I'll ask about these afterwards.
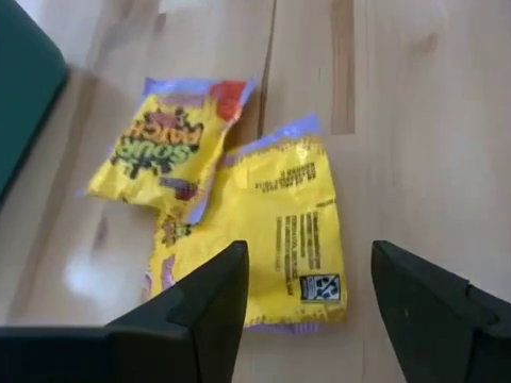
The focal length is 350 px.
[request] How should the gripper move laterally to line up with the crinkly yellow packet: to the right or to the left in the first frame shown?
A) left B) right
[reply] A
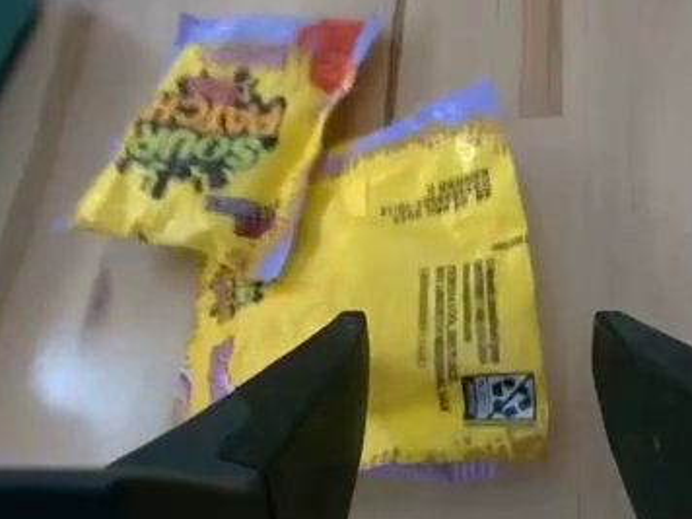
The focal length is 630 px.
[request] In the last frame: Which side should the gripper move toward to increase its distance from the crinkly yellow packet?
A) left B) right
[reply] B
